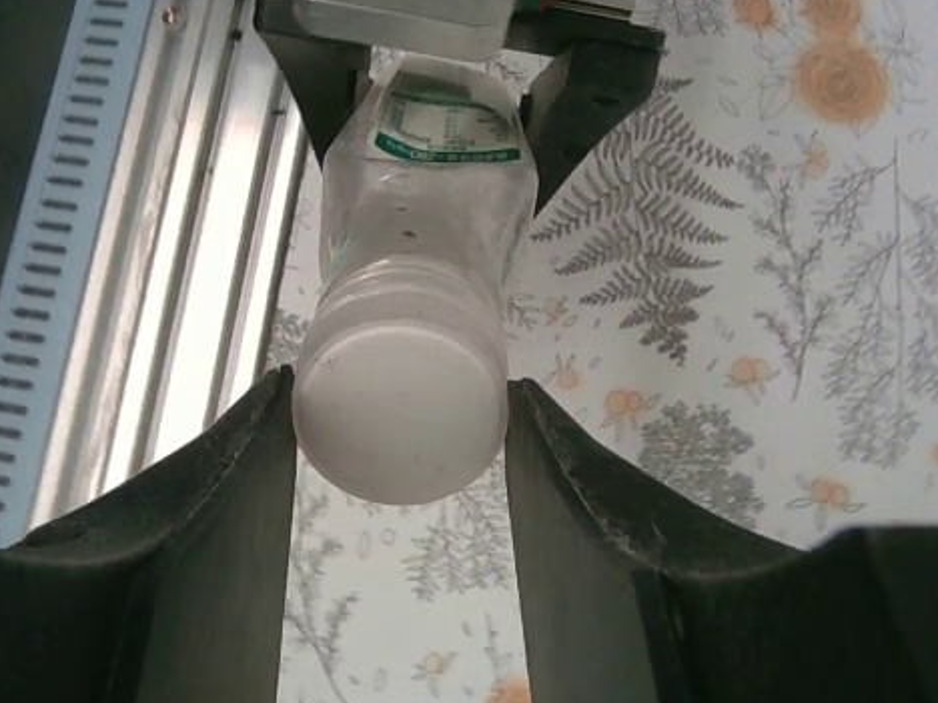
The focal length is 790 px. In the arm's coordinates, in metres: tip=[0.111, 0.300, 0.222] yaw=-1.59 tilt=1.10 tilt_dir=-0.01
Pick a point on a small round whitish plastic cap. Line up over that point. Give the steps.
Small round whitish plastic cap: pixel (403, 373)
Going straight down, the gripper lands at: (405, 392)
Error right in the image ≈ 0.000 m
Error up in the image ≈ 0.002 m
Image right, in the arm's axes = (cos(yaw), sin(yaw)) = (cos(-1.59), sin(-1.59)) = (-0.019, -1.000)
Image up, in the arm's axes = (-sin(yaw), cos(yaw)) = (1.000, -0.019)
Move = error right * image right + error up * image up = 0.000 * (-0.019, -1.000) + 0.002 * (1.000, -0.019) = (0.002, 0.000) m
Target = tip + move = (0.111, 0.300) + (0.002, 0.000) = (0.113, 0.300) m
Distance to move = sqrt(0.002^2 + 0.000^2) = 0.002 m
Lined up before the move (within 0.02 m)? 0.002 < 0.02, so yes
